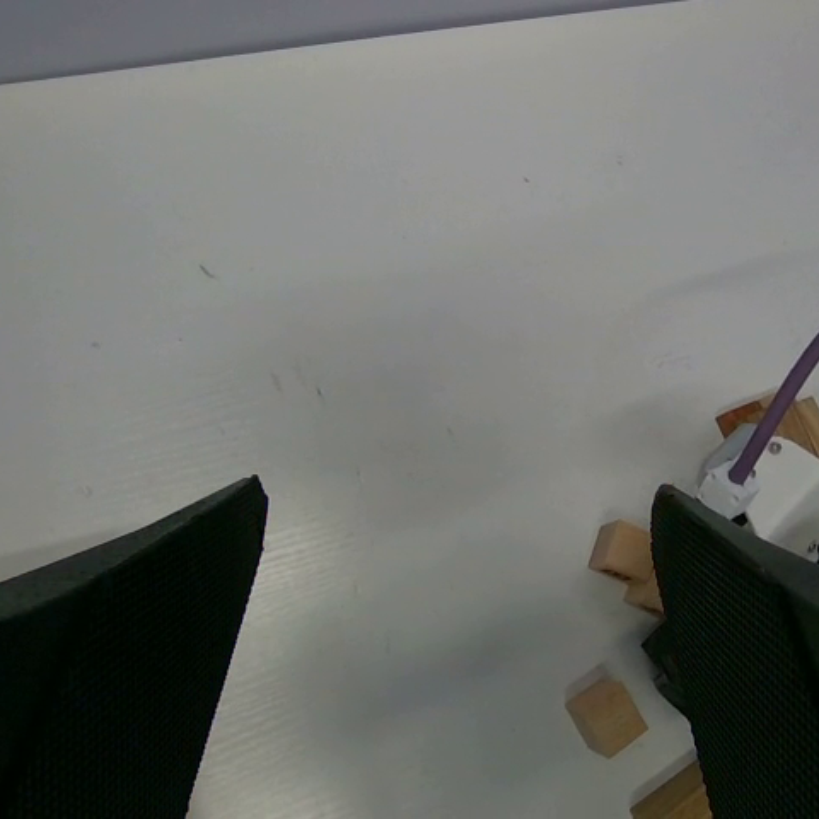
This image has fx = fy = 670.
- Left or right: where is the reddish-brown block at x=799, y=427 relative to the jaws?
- right
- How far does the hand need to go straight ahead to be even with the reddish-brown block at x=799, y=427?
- 20.5 centimetres
